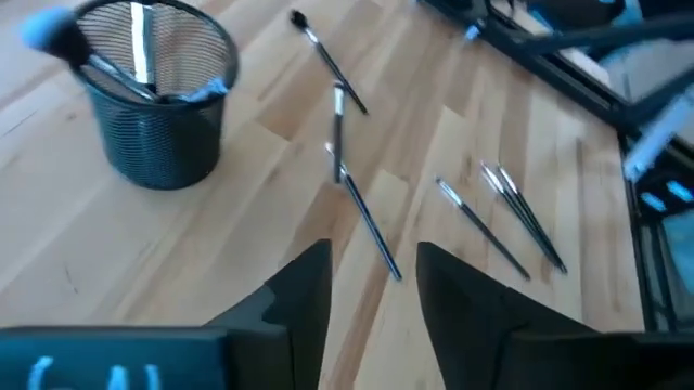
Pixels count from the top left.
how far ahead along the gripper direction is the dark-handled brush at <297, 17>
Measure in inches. 13.7 inches
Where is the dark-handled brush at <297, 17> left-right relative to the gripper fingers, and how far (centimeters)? left by 7.1 centimeters
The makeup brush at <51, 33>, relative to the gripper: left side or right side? left
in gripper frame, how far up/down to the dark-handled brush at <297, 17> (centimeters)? up by 11.4 centimeters
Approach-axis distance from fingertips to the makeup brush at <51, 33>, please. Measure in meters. 0.074 meters
